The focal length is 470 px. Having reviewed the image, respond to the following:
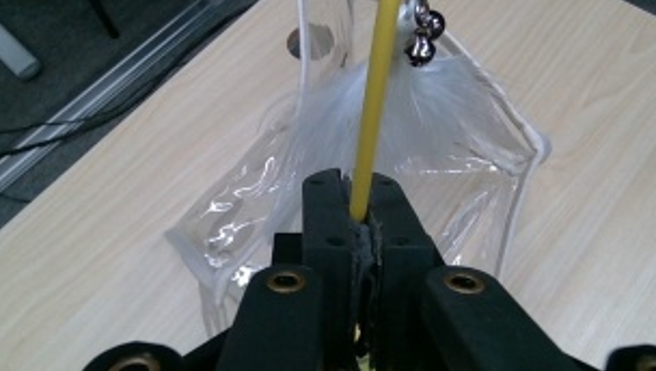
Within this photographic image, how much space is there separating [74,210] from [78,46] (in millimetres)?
1076

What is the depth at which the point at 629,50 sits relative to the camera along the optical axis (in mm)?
488

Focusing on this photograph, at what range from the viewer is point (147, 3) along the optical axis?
1355 mm

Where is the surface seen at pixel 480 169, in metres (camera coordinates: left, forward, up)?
(-0.139, 0.437, 0.015)

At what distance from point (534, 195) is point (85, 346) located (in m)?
0.411

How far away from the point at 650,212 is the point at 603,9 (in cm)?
23.0

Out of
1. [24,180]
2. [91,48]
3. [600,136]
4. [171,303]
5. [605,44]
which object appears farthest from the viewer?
[91,48]

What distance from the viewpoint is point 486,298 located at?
2.82 inches

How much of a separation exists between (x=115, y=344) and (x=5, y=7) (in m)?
1.438

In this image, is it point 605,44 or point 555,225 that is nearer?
point 555,225

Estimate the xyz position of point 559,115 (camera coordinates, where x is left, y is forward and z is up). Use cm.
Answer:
(-22.2, 45.9, 6.7)

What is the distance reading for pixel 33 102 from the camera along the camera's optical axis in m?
1.234

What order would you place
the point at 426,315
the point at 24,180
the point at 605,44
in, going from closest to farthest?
the point at 426,315, the point at 605,44, the point at 24,180

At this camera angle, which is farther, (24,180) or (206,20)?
(206,20)

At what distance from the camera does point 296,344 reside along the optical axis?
0.199ft

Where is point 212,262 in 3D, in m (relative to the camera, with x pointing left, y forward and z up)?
(0.102, 0.407, -0.067)

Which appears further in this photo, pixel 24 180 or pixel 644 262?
pixel 24 180

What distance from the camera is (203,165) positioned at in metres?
0.448

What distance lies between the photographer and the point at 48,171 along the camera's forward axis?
3.781 feet

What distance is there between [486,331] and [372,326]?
0.095ft

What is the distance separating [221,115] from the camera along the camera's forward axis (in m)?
0.469

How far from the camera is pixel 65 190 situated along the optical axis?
44.0cm

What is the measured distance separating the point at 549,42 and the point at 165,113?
1.322 feet
